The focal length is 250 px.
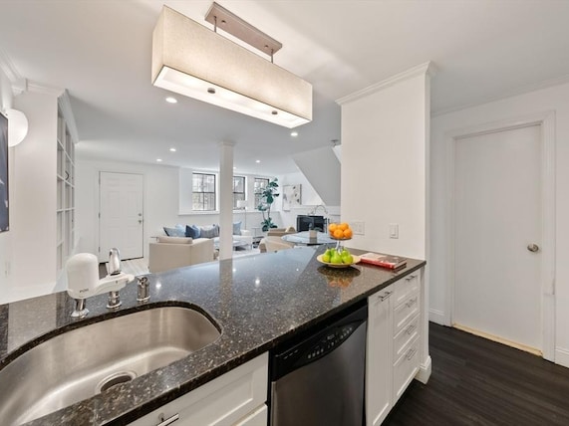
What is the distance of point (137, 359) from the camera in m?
1.05

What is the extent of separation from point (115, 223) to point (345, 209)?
239 inches

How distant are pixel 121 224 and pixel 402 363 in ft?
22.1

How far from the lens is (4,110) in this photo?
6.47 ft

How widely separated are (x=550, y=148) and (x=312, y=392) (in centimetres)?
267

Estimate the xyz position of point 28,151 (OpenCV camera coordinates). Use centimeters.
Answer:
(-220, -53, 225)

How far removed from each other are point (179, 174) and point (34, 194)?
515 centimetres

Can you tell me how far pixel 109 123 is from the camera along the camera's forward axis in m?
3.35

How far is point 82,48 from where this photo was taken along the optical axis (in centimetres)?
177

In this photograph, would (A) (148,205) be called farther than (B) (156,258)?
Yes

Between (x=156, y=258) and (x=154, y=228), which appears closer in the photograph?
(x=156, y=258)

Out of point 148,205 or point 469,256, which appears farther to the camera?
point 148,205

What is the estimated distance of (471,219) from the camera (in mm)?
2536

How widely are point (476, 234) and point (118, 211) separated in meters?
7.13

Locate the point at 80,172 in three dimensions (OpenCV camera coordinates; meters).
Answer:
(-4.62, -0.92, 5.87)

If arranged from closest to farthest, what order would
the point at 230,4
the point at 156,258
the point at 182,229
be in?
the point at 230,4
the point at 156,258
the point at 182,229

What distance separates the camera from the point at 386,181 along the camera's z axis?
2056 mm

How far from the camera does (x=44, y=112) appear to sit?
2323mm

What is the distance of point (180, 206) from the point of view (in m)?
7.33

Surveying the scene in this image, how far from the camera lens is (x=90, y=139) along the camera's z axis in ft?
13.7

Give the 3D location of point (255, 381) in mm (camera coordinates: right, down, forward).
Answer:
(-89, 535, 795)

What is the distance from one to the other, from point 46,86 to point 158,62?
1.98m

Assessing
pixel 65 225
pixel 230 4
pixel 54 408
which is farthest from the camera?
pixel 65 225
